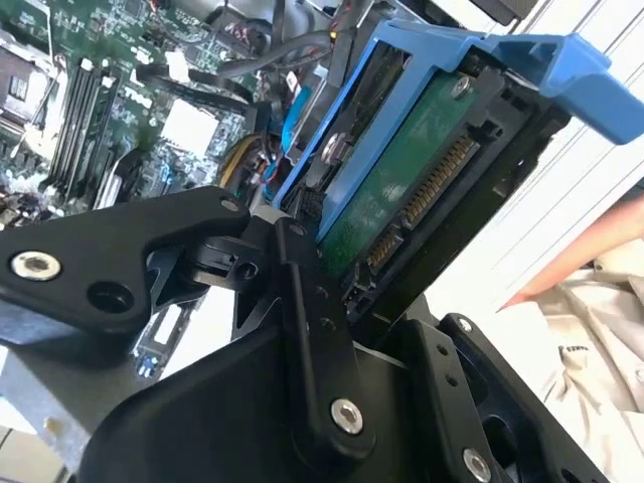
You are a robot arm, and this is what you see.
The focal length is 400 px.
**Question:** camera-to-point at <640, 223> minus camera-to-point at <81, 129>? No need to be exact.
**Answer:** About 19 cm.

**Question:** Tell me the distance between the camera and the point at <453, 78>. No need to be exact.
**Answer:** About 10 cm.

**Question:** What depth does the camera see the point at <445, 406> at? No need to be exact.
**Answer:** About 8 cm.

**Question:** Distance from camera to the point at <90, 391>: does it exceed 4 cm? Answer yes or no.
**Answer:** Yes.

